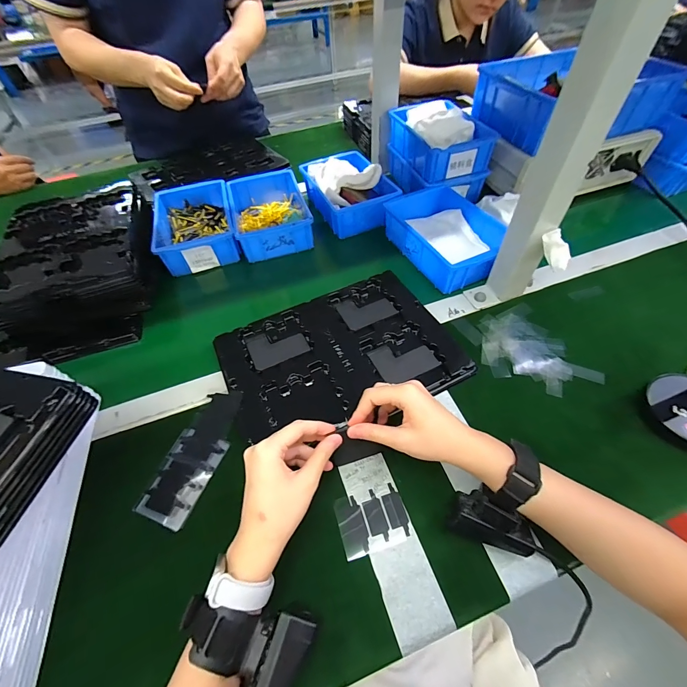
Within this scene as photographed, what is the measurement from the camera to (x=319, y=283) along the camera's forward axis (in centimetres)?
66.8

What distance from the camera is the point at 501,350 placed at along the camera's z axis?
45.5 cm

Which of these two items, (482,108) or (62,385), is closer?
(62,385)

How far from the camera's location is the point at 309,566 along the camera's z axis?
0.31 m

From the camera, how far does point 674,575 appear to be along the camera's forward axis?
0.26 metres

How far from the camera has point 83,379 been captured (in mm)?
530

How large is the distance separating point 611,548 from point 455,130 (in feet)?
2.21

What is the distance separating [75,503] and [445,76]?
1.13 metres

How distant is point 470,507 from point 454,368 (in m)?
0.17

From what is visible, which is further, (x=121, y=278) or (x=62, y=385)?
(x=121, y=278)

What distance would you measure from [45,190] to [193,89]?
50.7cm

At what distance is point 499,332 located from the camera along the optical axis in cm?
47.5

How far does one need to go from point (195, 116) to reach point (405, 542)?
106.0 cm

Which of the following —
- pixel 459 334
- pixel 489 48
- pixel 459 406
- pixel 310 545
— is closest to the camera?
pixel 310 545

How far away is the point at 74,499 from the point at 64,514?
1.8 centimetres

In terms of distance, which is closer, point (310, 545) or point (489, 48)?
point (310, 545)

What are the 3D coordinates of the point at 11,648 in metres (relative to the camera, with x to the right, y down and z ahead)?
(-0.275, 0.253, 0.272)

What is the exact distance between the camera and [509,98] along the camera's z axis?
0.59m

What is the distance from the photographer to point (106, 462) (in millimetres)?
391

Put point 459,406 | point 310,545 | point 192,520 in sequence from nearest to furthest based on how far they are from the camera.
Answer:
point 310,545
point 192,520
point 459,406

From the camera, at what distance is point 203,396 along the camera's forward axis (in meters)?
0.44

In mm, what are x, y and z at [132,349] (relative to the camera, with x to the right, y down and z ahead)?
(-375, 11, 584)

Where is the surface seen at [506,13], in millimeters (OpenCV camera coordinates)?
(493, -1000, 994)
